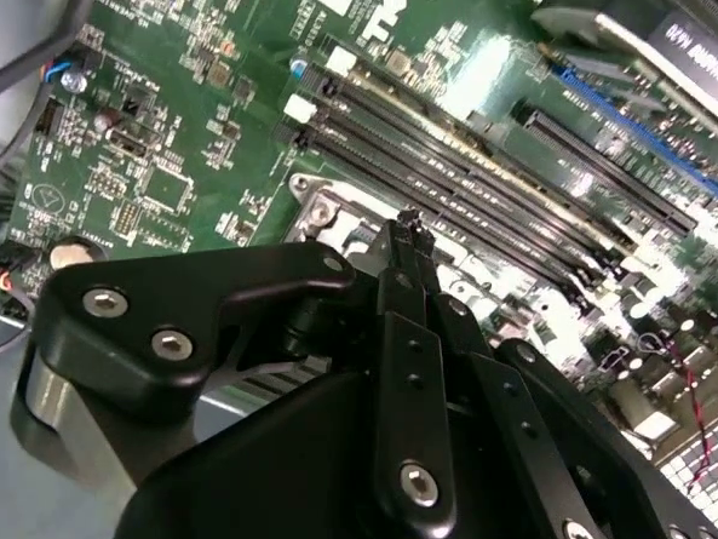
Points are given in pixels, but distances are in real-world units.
Measured point to point, point (280, 56) and point (143, 39) are 4.7 cm apart.
The actual distance between point (187, 116) and point (510, 91) is close to 12.0 cm.
The camera sees point (143, 39) at a depth of 16.5 cm.
